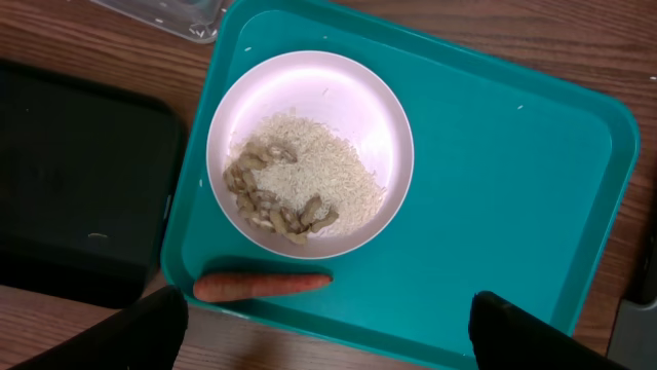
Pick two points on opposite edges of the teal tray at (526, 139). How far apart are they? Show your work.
Physical size ≈ 40.9 cm
Opposite edges: (191, 133), (602, 249)
Size in the image = √((602 − 191)² + (249 − 133)²) = 427 px
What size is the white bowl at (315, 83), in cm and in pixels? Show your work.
Physical size ≈ 18.6 cm
Opposite edges: (310, 51), (310, 258)
Size in the image = 258 − 51 = 207 px
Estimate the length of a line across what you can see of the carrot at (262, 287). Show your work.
Physical size ≈ 11.6 cm
Opposite edges: (194, 287), (321, 287)
Size in the image = 321 − 194 = 127 px
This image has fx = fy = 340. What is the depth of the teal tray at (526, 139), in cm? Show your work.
Distance from the camera = focal length × physical size ÷ size in the image = 340 × 40.9 ÷ 427 = 32.6 cm
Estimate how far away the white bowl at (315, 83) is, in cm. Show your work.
Distance from the camera = focal length × physical size ÷ size in the image = 340 × 18.6 ÷ 207 = 30.6 cm
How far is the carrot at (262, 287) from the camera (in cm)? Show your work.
Distance from the camera = focal length × physical size ÷ size in the image = 340 × 11.6 ÷ 127 = 31.1 cm
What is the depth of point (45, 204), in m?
0.311
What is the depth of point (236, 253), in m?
0.323
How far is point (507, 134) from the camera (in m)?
0.325
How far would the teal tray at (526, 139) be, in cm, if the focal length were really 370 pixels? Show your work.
Distance from the camera = focal length × physical size ÷ size in the image = 370 × 40.9 ÷ 427 = 35.4 cm
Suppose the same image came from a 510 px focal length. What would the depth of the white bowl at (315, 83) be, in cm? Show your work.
Distance from the camera = focal length × physical size ÷ size in the image = 510 × 18.6 ÷ 207 = 45.8 cm
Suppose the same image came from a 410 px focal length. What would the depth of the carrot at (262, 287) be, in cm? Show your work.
Distance from the camera = focal length × physical size ÷ size in the image = 410 × 11.6 ÷ 127 = 37.4 cm
